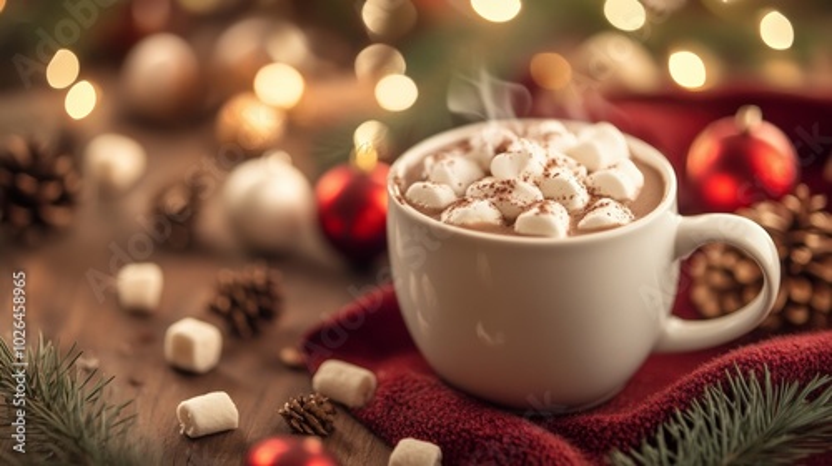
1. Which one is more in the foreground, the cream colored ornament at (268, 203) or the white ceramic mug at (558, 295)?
It looks like the white ceramic mug is nearer.
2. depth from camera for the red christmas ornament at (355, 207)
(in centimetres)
Looks like 70.2 centimetres.
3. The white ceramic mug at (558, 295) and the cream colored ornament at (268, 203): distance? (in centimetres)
Looks like 18.9 centimetres.
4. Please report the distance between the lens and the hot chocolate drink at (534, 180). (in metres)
It's about 0.590 metres away.
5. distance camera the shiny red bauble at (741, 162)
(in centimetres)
The camera is 69.3 centimetres from the shiny red bauble at (741, 162).
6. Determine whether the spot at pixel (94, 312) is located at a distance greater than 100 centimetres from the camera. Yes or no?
no
